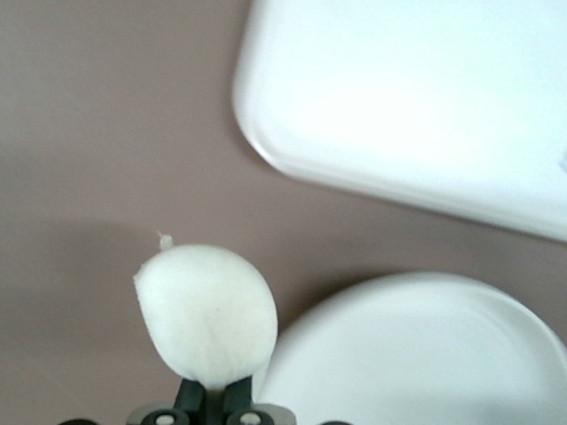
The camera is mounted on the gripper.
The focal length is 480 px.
Could you estimate how far the bun at (207,312) is from the camera? (Unit: cm) Number only.
Answer:
13.6
Looking at this photo, what's the depth of the point at (443,171)? (Unit: cm) Number only.
Answer:
26.3
The point at (214,25) — depth? (Unit: cm) Number only.
Answer:
23.8
Find the real distance, not the image one, between the bun at (207,312) and the point at (181,24). (Unit: cm) Number only.
Answer:
15.8
Taking depth into account, what's the distance between the point at (533,14) and the point at (428,378)? (Unit: cm) Number only.
Answer:
20.5
From where this photo was taken, how far away is the point at (224,120)? (Unit: cm) Number only.
Answer:
24.5
Length of the straight line joining the point at (443,171) and the point at (214,25)? (Unit: cm) Number only.
Answer:
14.0
distance from camera to the point at (428,378)? (Unit: cm) Number only.
Answer:
28.2
